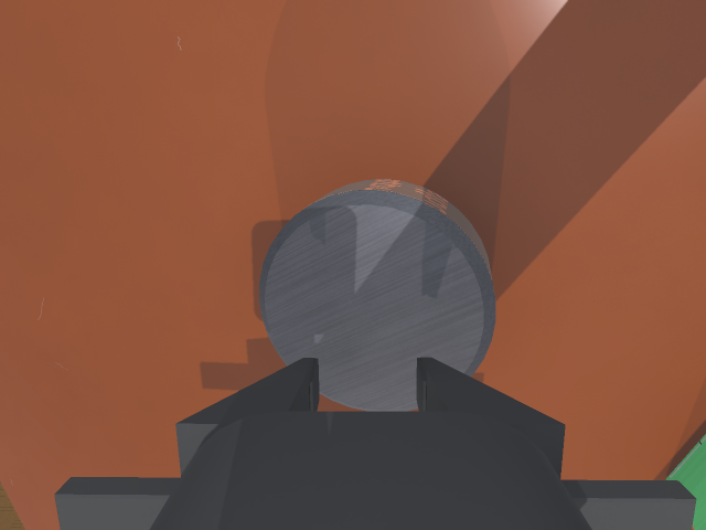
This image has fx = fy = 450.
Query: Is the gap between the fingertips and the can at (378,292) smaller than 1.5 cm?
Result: no
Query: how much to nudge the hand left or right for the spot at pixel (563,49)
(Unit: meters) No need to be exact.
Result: I'd say 0.06 m to the right.
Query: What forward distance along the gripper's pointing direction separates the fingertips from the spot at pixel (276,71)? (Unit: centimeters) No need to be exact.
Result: Roughly 5 cm.
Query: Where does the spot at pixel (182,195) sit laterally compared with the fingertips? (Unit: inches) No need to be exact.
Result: Around 3 in to the left.
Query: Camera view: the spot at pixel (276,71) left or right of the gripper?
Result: I'm going with left.
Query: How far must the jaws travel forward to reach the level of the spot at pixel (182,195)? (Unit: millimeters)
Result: Roughly 62 mm ahead of the tips.
